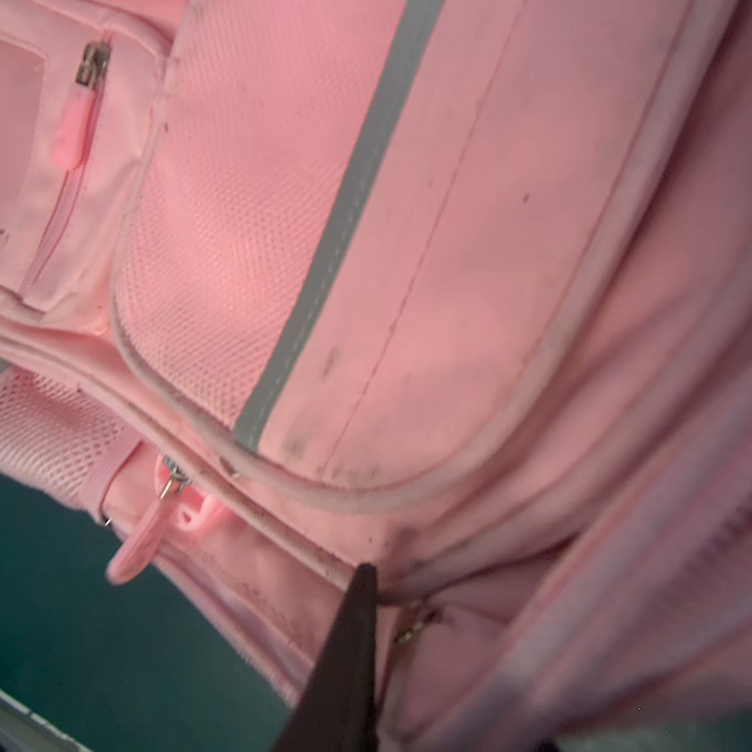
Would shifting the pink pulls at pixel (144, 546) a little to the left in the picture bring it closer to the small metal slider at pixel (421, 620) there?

no

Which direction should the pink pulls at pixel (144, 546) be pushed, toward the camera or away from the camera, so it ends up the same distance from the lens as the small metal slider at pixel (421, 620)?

toward the camera

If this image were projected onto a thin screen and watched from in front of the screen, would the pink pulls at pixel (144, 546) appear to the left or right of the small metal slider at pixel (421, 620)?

left

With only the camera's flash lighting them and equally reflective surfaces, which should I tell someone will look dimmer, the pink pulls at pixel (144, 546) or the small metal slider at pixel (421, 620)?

the pink pulls

